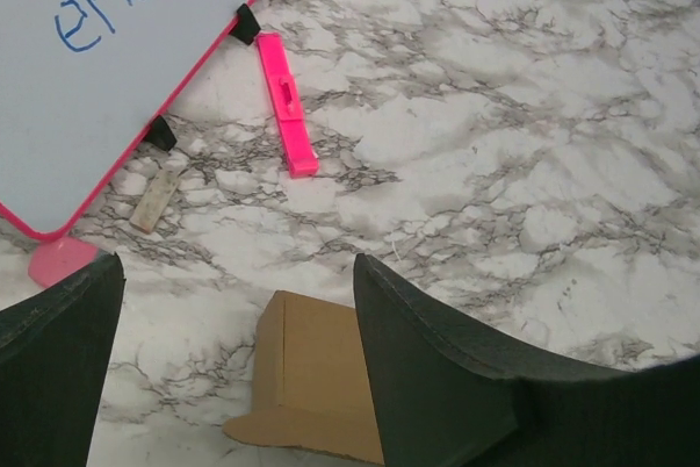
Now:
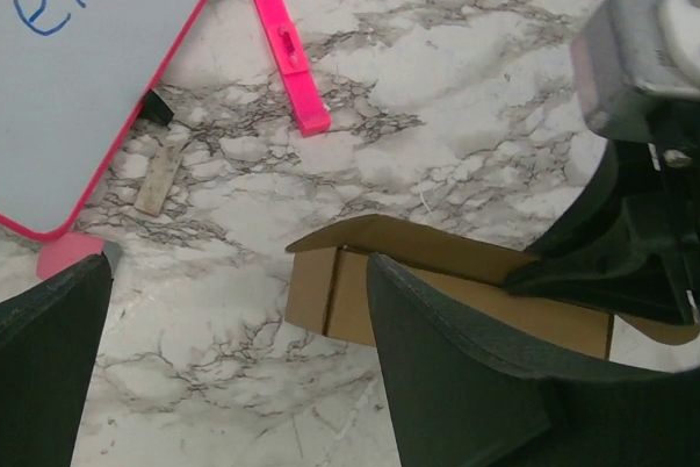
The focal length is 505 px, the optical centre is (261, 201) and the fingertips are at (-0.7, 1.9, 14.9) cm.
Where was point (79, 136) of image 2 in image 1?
[90, 147]
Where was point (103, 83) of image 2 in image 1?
[119, 102]
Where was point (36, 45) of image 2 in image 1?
[67, 59]
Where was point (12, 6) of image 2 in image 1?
[52, 21]
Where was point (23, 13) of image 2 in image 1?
[61, 29]
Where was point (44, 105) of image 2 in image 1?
[64, 113]
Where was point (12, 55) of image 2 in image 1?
[44, 64]
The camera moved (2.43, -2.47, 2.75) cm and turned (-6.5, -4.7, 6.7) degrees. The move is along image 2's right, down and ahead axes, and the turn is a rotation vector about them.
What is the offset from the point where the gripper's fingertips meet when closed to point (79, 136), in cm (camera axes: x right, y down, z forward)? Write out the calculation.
Same point in image 1: (90, 147)
Lens distortion: small
With the camera's turn undone = (90, 147) rotated by (6.5, 4.7, -6.7) degrees = (124, 108)
Shift in x = 124 - 79 = 45 px
Pixels from centre = 124 - 261 = -137 px
Depth = (focal length * move right - pixels from centre * move ahead) / shift = (505 * 2.43 - (-137) * 2.75) / 45 = (1227.15 - (-376.75)) / 45 = 1603.9 / 45 = 35.6 cm
Right of the camera = (x - centre x) * depth / focal length = (79 - 261) * 35.6 / 505 = -12.8 cm
Down from the camera = (y - centre y) * depth / focal length = (136 - 201) * 35.6 / 505 = -4.6 cm
From the fingertips = (right, down, depth) - fingertips = (-12.8, -4.6, 35.6) - (-0.7, 1.9, 14.9) = (-12.1, -6.5, 20.7) cm
Between the fingers? no
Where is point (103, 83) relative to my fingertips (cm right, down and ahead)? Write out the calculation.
Same point in image 1: (119, 102)
Lens distortion: small
With the camera's turn undone = (119, 102) rotated by (6.5, 4.7, -6.7) degrees = (146, 59)
Shift in x = 146 - 103 = 43 px
Pixels from centre = 146 - 261 = -115 px
Depth = (focal length * move right - pixels from centre * move ahead) / shift = (505 * 2.43 - (-115) * 2.75) / 43 = (1227.15 - (-316.25)) / 43 = 1543.4 / 43 = 35.9 cm
Right of the camera = (x - centre x) * depth / focal length = (103 - 261) * 35.9 / 505 = -11.2 cm
Down from the camera = (y - centre y) * depth / focal length = (83 - 201) * 35.9 / 505 = -8.4 cm
From the fingertips = (right, down, depth) - fingertips = (-11.2, -8.4, 35.9) - (-0.7, 1.9, 14.9) = (-10.5, -10.3, 21.0) cm
Between the fingers? no
